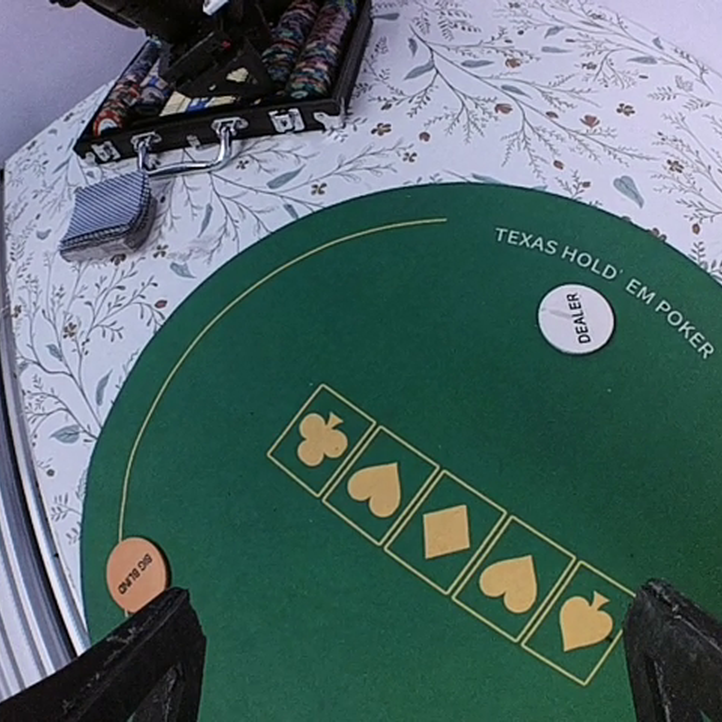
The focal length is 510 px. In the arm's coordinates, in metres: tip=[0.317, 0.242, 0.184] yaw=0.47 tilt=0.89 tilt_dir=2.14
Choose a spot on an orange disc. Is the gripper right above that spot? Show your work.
Orange disc: at (139, 575)
Going straight down, the gripper lands at: (454, 597)
Gap right in the picture ≈ -0.192 m
Gap up in the picture ≈ 0.003 m
Picture right, in the arm's axes = (cos(yaw), sin(yaw)) = (cos(0.47), sin(0.47)) = (0.892, 0.453)
Picture up, in the arm's axes = (-sin(yaw), cos(yaw)) = (-0.453, 0.892)
Move = gap right * picture right + gap up * picture up = -0.192 * (0.892, 0.453) + 0.003 * (-0.453, 0.892) = (-0.173, -0.084) m
New position = tip + move = (0.317, 0.242) + (-0.173, -0.084) = (0.144, 0.158) m
Distance to move = sqrt((-0.173)^2 + (-0.084)^2) = 0.192 m
Lined up (within 0.02 m)? 0.192 >= 0.02, so no
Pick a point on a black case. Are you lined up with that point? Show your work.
Black case: at (289, 116)
Going straight down, the gripper lands at: (454, 597)
Gap right in the picture ≈ -0.114 m
Gap up in the picture ≈ 0.360 m
Picture right, in the arm's axes = (cos(yaw), sin(yaw)) = (cos(0.47), sin(0.47)) = (0.892, 0.453)
Picture up, in the arm's axes = (-sin(yaw), cos(yaw)) = (-0.453, 0.892)
Move = gap right * picture right + gap up * picture up = -0.114 * (0.892, 0.453) + 0.360 * (-0.453, 0.892) = (-0.265, 0.269) m
New position = tip + move = (0.317, 0.242) + (-0.265, 0.269) = (0.052, 0.511) m
Distance to move = sqrt((-0.265)^2 + 0.269^2) = 0.378 m
Lined up (within 0.02 m)? 0.378 >= 0.02, so no
